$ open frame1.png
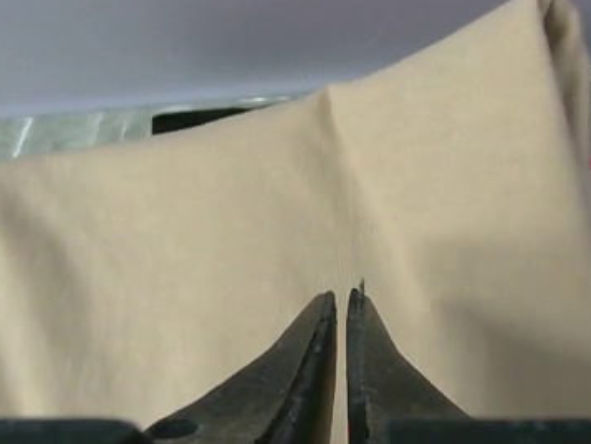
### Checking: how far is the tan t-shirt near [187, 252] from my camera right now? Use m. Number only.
0.228

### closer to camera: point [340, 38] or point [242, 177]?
point [242, 177]

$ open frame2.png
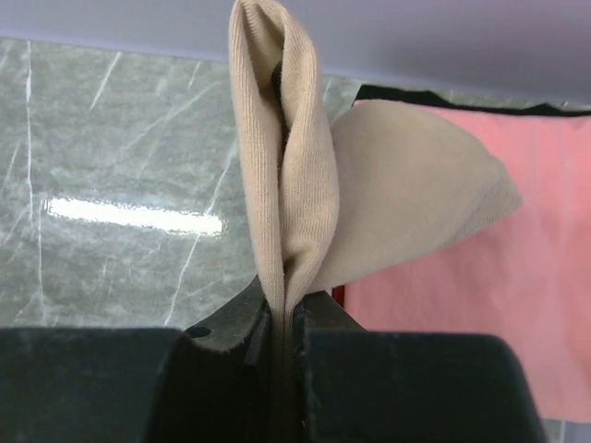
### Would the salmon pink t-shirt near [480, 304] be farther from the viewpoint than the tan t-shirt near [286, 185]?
Yes.

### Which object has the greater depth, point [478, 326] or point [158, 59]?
point [158, 59]

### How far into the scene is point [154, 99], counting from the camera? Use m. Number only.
0.358

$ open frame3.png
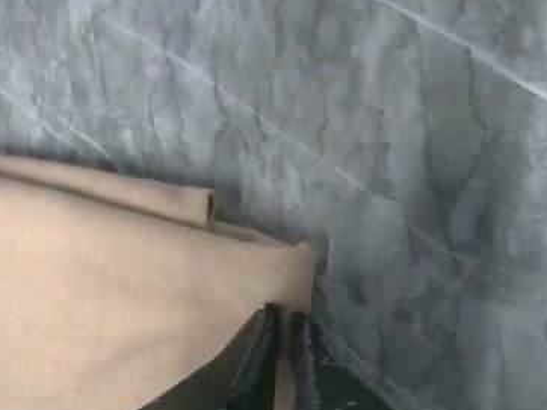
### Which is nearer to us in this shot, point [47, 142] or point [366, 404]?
point [366, 404]

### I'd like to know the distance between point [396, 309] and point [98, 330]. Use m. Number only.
0.078

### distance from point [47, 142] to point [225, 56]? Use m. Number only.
0.063

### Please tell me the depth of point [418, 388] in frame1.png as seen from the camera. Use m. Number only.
0.091

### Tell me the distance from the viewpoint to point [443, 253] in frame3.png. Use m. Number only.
0.138

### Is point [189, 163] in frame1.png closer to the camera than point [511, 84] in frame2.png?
Yes.

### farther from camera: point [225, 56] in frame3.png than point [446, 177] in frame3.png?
Yes.

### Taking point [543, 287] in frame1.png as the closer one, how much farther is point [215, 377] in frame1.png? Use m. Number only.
0.038

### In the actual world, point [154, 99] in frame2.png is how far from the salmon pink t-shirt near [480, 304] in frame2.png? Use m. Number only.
0.342

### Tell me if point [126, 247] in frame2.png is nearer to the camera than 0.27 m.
No.

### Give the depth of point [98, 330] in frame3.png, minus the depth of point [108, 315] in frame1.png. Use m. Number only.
-0.072

